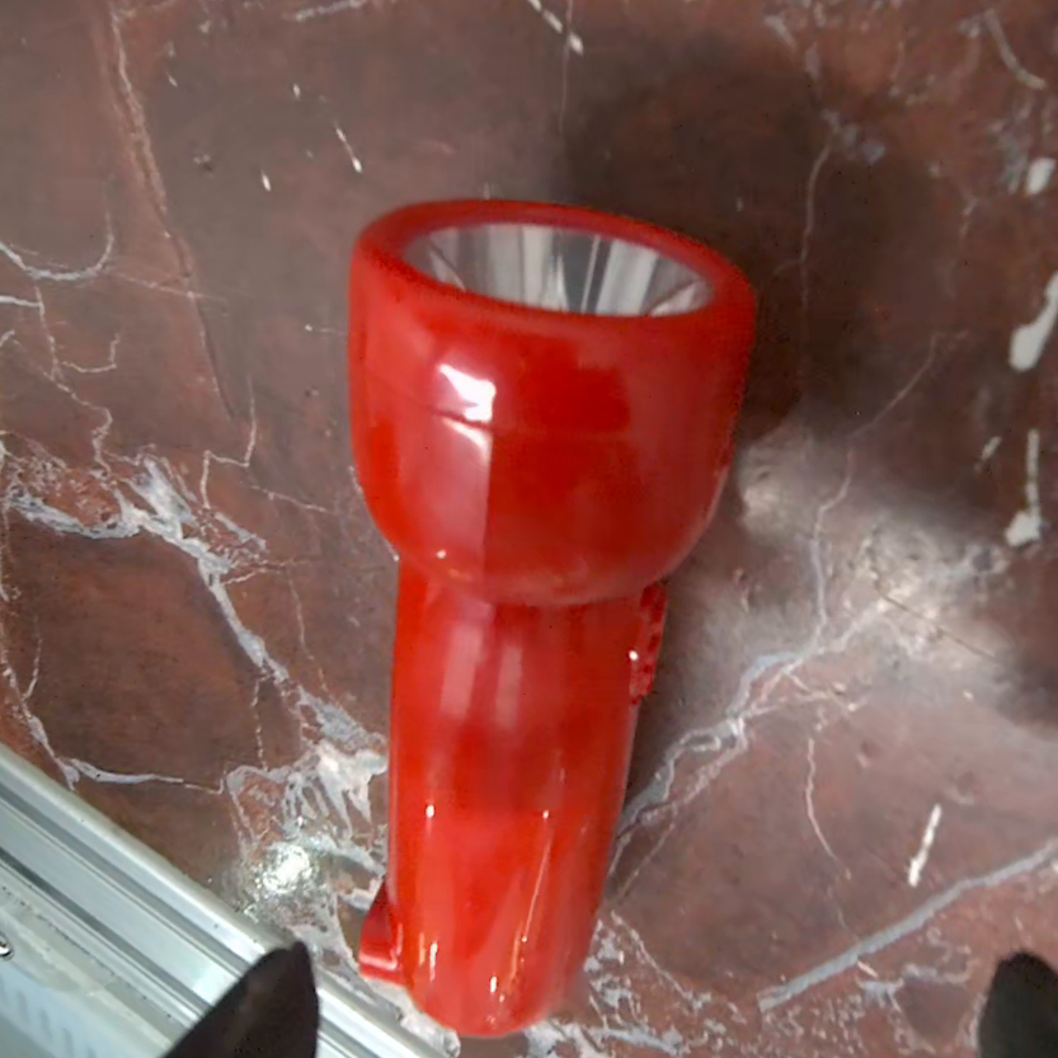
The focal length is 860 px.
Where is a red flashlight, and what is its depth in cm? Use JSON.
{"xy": [546, 332], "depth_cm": 8.2}
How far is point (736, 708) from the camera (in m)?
0.14
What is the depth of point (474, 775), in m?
0.12
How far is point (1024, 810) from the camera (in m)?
0.12
